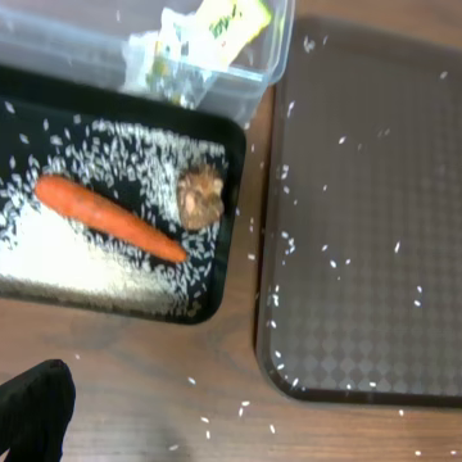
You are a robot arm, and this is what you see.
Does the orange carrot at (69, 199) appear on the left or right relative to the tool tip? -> left
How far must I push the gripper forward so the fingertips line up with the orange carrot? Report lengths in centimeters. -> 24.2 centimeters
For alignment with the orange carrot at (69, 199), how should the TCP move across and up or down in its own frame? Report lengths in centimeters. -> left by 16.3 centimeters, down by 5.3 centimeters
